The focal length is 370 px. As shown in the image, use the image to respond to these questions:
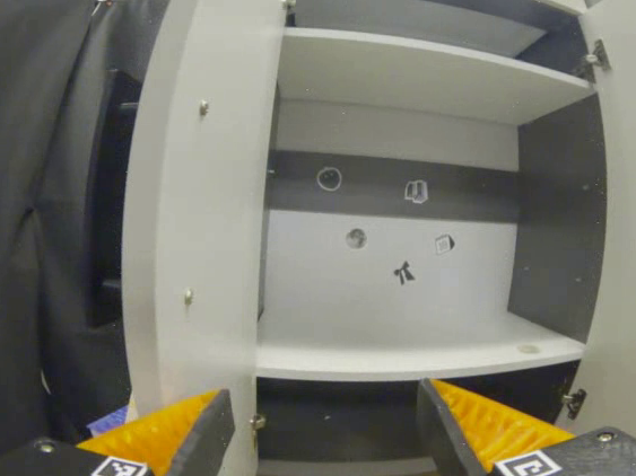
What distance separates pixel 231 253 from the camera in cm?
25.0

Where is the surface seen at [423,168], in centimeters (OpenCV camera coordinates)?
(19.6, -14.4, 63.7)

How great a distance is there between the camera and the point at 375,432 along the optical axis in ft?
1.671

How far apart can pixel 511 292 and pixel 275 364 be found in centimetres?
50.8

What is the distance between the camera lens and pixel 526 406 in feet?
1.683

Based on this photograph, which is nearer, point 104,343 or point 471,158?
point 471,158

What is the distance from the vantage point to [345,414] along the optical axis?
57.0 centimetres

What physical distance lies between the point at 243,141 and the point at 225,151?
0.050 metres

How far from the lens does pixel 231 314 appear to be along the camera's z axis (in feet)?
0.854

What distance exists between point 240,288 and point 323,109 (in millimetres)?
468

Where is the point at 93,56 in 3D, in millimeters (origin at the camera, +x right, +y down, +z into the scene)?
(-799, -702, 932)

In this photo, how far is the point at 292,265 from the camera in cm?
63.0

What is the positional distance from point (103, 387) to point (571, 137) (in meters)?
1.403

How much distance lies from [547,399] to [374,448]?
0.305m

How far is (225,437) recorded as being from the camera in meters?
0.135

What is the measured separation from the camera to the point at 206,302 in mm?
193

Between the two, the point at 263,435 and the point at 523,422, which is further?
the point at 263,435

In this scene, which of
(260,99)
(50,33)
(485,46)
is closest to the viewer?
(260,99)

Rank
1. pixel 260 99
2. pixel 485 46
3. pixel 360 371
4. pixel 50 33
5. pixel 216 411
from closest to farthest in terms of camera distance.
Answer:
pixel 216 411
pixel 260 99
pixel 360 371
pixel 485 46
pixel 50 33

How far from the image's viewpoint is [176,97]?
0.124 m

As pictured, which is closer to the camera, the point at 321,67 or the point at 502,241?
the point at 321,67

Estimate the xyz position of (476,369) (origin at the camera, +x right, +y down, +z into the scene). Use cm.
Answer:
(19.6, 19.1, 39.4)

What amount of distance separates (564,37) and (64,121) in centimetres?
137.9
